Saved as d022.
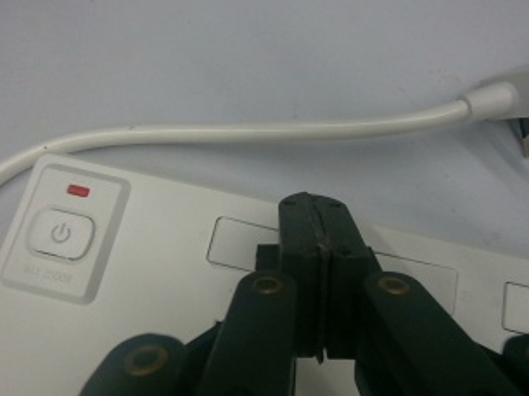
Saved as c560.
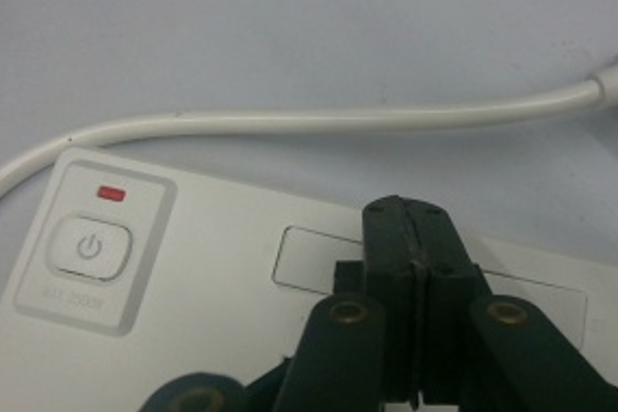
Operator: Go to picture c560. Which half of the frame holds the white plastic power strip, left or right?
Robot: left
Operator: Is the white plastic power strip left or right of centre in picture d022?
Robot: left
